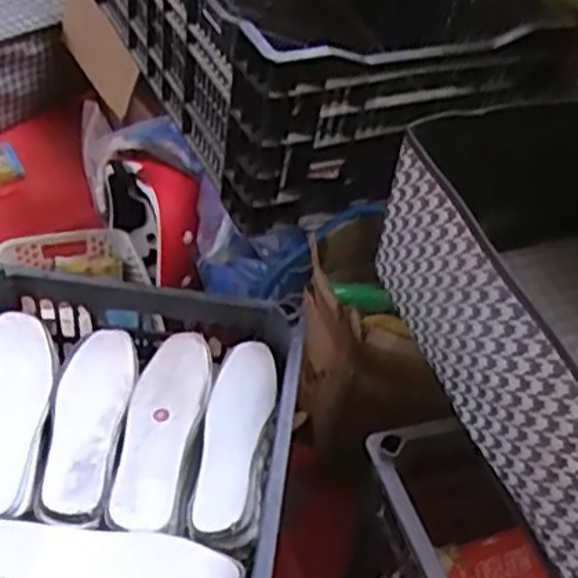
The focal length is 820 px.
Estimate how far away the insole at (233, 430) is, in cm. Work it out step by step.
Edge pixels: (249, 341), (212, 544)
Actual size ≈ 19.7 cm
Apparent size = √((249 - 212)² + (544 - 341)²) = 206 px
Distance = focal length × actual size / apparent size = 820 × 19.7 / 206 = 78.4 cm
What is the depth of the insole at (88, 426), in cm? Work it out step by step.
Edge pixels: (110, 330), (60, 521)
Actual size ≈ 18.8 cm
Apparent size = √((110 - 60)² + (521 - 330)²) = 197 px
Distance = focal length × actual size / apparent size = 820 × 18.8 / 197 = 78.3 cm
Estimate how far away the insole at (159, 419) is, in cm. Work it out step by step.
Edge pixels: (185, 332), (137, 531)
Actual size ≈ 19.7 cm
Apparent size = √((185 - 137)² + (531 - 332)²) = 205 px
Distance = focal length × actual size / apparent size = 820 × 19.7 / 205 = 78.8 cm
